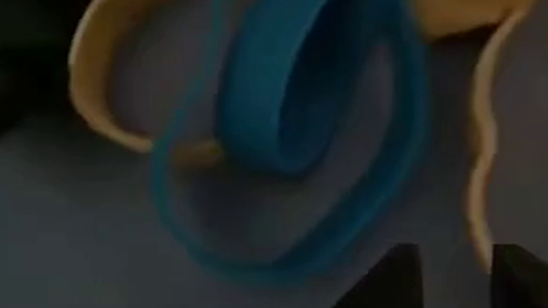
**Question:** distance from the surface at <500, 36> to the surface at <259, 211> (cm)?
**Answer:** 7.0

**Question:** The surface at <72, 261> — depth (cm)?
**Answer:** 15.5

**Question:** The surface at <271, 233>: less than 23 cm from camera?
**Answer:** Yes.

